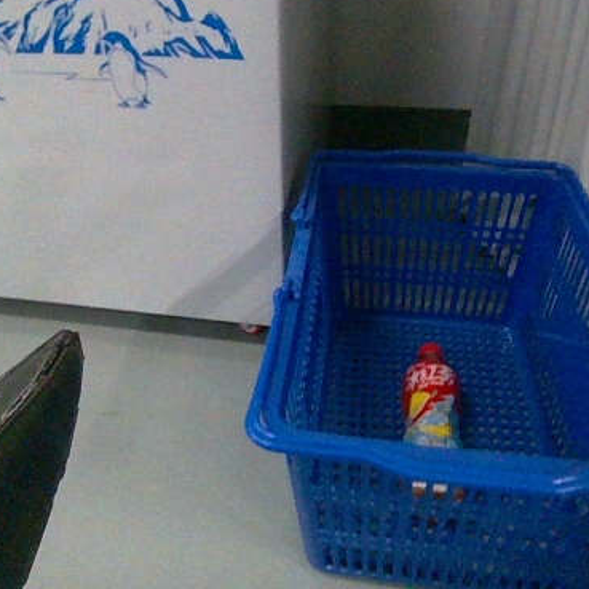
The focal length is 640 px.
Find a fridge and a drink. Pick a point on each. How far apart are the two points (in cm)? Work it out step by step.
Fridge: at (61, 63), depth ≈ 64.2 cm
Drink: at (430, 403), depth ≈ 68.1 cm
Difference in the image plane ≈ 52.2 cm
Depth difference = 68.1 - 64.2 = 3.9 cm
Straight-line distance = sqrt(difference in the image plane^2 + depth difference^2) = sqrt(52.2^2 + 3.9^2) = 52.3 cm
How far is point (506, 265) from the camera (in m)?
0.791
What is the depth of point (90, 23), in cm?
61.3
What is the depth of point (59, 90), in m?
0.660
